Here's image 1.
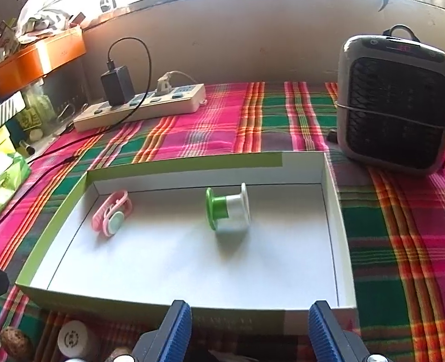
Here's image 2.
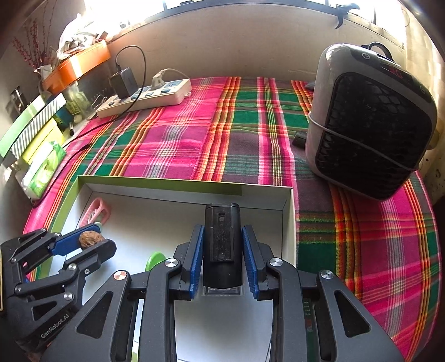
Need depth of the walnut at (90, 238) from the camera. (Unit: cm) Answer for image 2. Approximately 11.4 centimeters
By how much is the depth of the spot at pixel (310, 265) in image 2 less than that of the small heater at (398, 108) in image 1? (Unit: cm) 9.8 centimeters
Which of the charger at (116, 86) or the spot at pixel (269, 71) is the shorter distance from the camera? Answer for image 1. The charger at (116, 86)
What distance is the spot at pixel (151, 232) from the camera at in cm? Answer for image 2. Approximately 14.6 centimeters
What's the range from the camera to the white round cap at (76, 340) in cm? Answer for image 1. Approximately 14.5 centimeters
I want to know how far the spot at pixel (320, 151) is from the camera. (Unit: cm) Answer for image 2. Approximately 12.8 centimeters
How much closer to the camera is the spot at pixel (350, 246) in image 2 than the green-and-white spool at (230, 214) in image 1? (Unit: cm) 9.6 centimeters
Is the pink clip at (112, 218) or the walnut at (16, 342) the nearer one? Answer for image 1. The walnut
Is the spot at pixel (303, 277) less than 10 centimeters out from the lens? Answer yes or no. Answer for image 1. No
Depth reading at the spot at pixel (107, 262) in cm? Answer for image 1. Approximately 21.7 centimeters
